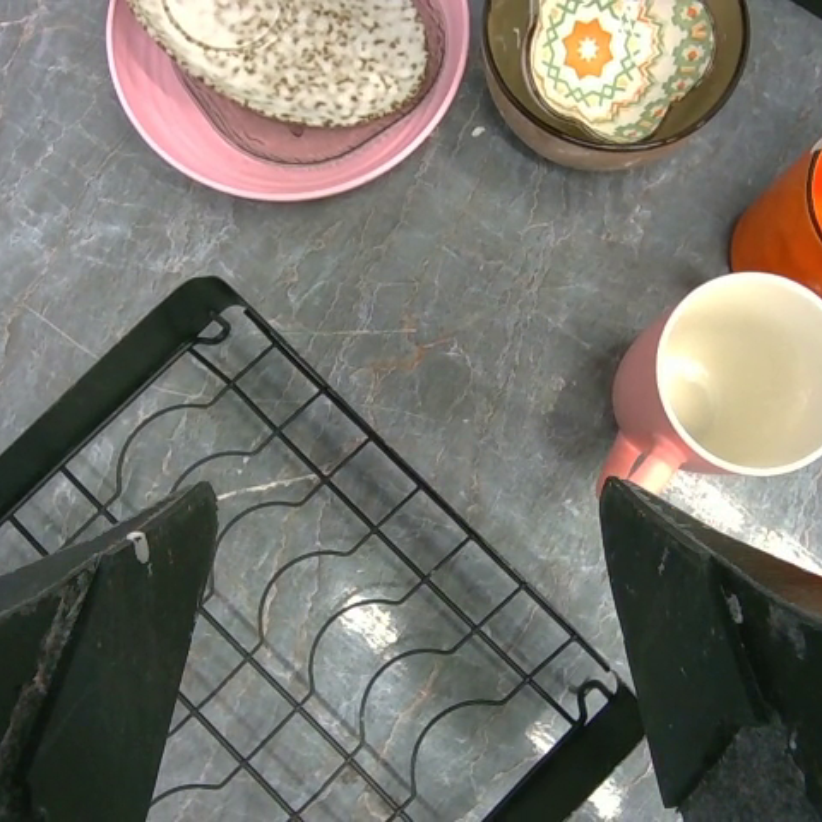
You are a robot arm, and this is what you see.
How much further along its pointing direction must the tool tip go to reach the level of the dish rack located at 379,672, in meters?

~0.038 m

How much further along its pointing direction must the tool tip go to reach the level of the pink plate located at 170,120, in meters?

~0.274 m

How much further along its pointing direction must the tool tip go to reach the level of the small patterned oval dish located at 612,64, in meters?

~0.301 m

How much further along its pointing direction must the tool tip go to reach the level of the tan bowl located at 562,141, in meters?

~0.228 m

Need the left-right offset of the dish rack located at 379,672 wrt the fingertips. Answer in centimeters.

Left 1.6 cm

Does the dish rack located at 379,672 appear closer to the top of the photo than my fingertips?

No

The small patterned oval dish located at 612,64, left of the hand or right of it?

Right

